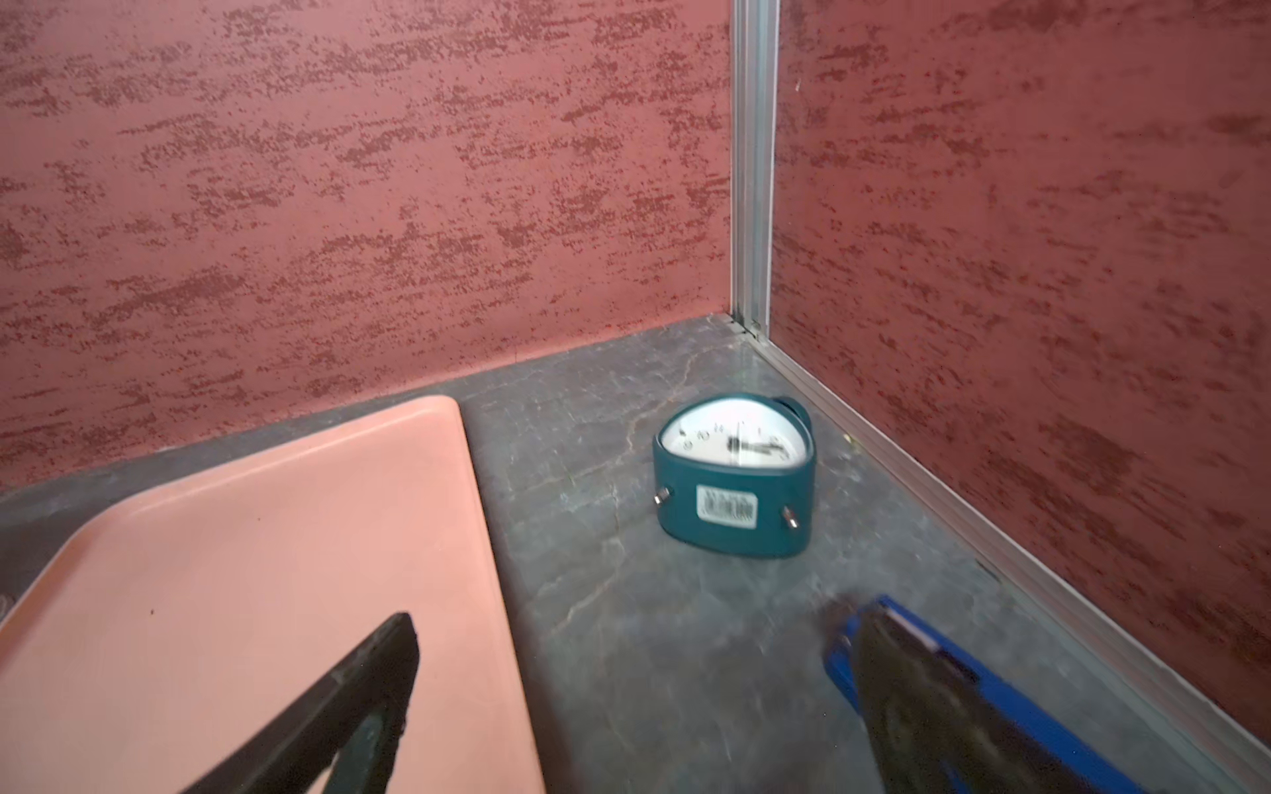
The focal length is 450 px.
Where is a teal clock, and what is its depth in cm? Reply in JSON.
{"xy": [735, 450], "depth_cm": 23.8}
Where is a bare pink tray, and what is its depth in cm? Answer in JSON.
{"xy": [218, 588], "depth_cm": 27.3}
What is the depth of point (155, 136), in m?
0.339
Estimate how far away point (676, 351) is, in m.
0.442
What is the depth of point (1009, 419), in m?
0.273
